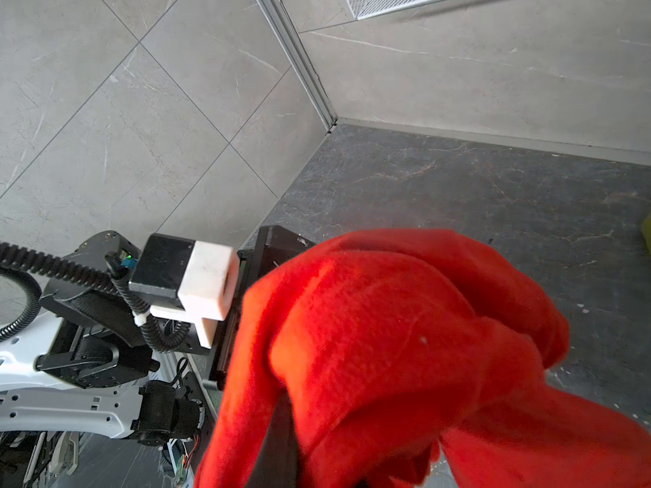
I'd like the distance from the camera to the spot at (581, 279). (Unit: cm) 37.0 centimeters
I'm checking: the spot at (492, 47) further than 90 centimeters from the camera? no
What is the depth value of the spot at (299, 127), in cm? 81.6 centimeters
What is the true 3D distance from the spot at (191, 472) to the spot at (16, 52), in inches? 29.7 inches
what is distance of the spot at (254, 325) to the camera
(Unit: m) 0.085 meters
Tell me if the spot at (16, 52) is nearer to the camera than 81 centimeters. yes
